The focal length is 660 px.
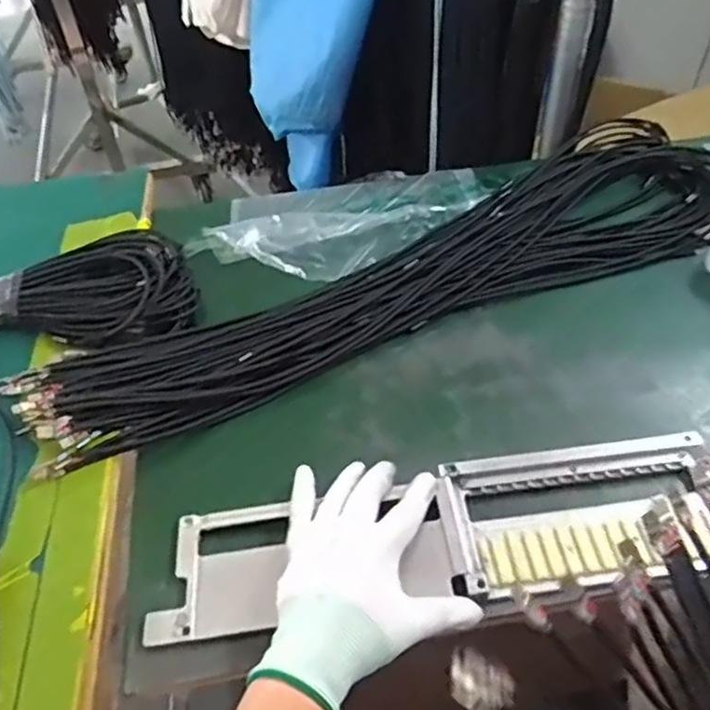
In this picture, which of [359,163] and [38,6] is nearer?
[359,163]

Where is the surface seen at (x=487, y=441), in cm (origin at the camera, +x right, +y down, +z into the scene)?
(11.0, 7.0, 55.2)

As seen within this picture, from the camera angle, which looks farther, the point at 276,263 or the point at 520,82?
the point at 520,82

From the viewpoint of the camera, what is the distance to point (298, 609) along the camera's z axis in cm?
41.6

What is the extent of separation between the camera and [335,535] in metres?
0.45

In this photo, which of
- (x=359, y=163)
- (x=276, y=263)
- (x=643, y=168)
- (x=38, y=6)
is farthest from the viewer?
(x=38, y=6)

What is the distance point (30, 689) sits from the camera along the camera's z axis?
1.380 ft

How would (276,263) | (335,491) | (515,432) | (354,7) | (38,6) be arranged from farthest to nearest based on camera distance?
(38,6), (354,7), (276,263), (515,432), (335,491)

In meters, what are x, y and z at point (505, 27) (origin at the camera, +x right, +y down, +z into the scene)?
(0.166, -0.360, 0.704)

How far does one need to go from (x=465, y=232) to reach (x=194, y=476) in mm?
362

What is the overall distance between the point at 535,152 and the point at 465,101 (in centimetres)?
11.2

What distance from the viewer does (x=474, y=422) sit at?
560 millimetres

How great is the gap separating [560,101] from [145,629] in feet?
2.19

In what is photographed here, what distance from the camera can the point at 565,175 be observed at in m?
0.76

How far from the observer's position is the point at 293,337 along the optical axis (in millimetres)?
601

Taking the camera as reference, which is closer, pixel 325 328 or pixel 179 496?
pixel 179 496

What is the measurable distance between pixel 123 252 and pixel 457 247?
0.33 meters

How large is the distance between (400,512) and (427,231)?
32.5cm

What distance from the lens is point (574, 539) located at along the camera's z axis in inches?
18.71

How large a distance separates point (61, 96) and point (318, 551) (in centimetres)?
213.1

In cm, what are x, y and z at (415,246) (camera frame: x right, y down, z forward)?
(6.2, -11.2, 67.3)

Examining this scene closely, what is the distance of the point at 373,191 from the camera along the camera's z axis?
2.395ft

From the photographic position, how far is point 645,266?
25.46 inches
